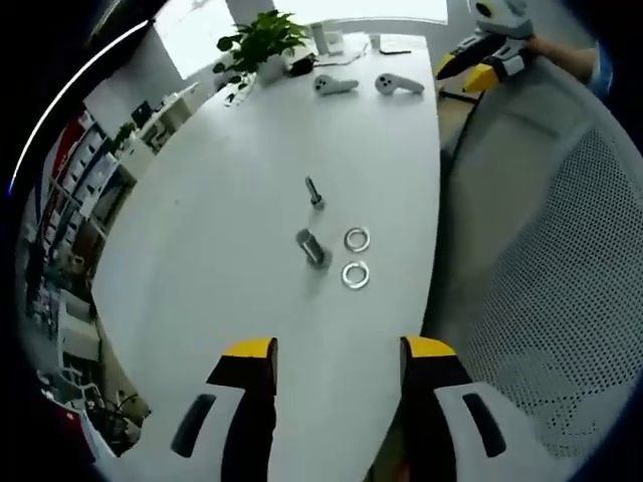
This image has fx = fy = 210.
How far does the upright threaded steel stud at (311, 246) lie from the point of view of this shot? 0.238 m
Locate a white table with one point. (221, 211)
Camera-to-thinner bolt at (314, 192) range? 0.295 m
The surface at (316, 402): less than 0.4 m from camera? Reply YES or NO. YES
